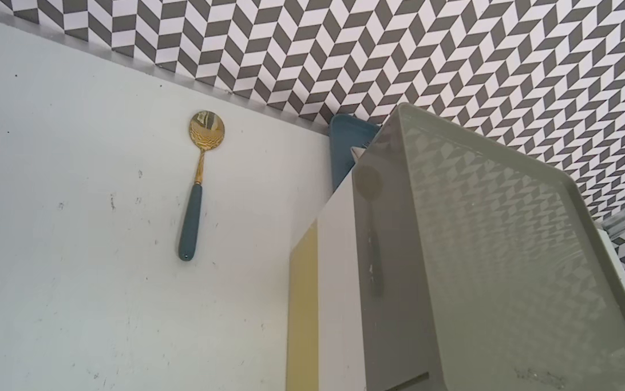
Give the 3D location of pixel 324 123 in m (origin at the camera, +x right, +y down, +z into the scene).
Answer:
(0.023, -0.103, 0.606)

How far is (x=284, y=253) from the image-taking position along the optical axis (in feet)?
1.46

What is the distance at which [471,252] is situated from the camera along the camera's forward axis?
0.818ft

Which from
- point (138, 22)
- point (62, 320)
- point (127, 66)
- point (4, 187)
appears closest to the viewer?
point (62, 320)

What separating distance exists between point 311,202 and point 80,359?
0.965 feet

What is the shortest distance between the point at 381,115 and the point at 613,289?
376mm

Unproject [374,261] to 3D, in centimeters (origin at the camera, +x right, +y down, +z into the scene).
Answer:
(4.5, 4.5, 27.4)

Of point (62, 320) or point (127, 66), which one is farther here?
point (127, 66)

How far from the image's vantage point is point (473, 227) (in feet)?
0.86

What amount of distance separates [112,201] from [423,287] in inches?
12.60

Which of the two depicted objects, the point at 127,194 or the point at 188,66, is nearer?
the point at 127,194

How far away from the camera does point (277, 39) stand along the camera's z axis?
49.7 cm

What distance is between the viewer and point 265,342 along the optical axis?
1.247ft

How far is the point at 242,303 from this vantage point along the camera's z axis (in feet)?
1.28

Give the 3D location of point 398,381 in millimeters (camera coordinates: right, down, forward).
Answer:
(51, 103, 221)

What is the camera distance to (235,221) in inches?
17.34

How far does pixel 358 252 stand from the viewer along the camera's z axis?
11.76 inches

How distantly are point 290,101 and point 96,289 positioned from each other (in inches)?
13.70

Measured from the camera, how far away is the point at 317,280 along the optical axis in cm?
35.8

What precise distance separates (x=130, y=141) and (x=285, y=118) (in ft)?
0.75

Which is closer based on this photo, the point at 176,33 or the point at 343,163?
the point at 176,33

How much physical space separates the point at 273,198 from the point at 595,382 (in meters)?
0.35

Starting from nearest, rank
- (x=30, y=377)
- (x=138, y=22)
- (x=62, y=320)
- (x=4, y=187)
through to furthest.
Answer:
(x=30, y=377), (x=62, y=320), (x=4, y=187), (x=138, y=22)
